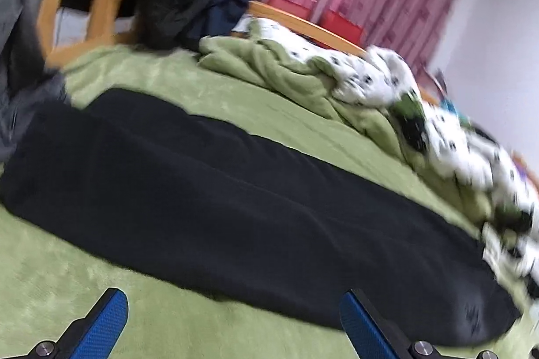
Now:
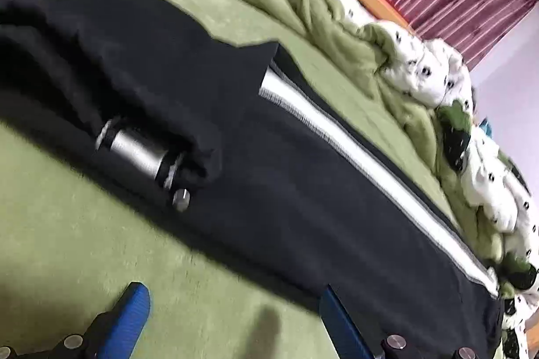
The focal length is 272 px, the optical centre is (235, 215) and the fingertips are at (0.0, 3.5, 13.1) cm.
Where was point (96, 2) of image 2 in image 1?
[115, 106]
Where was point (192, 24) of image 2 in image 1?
[178, 111]
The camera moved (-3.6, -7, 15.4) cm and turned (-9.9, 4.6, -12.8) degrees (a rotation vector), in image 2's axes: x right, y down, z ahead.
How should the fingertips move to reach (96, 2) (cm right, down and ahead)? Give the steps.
Same point in image 1: (115, 106)
Lens distortion: too large to triangulate
Estimated depth ≈ 16.8 cm
Right of the camera ≈ -12.9 cm
Down from the camera ≈ -19.7 cm
Offset = (right, down, depth) − fingertips = (-12.9, -19.7, 16.8) − (0.0, 3.5, 13.1) = (-12.9, -23.2, 3.7) cm
Would the fingertips close on that exact spot? no
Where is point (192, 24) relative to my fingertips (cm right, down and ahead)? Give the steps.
Same point in image 1: (178, 111)
Lens distortion: too large to triangulate
Estimated depth ≈ 22.4 cm
Right of the camera ≈ -4.3 cm
Down from the camera ≈ -19.4 cm
Offset = (right, down, depth) − fingertips = (-4.3, -19.4, 22.4) − (0.0, 3.5, 13.1) = (-4.3, -22.9, 9.3) cm
Would the fingertips close on that exact spot? no
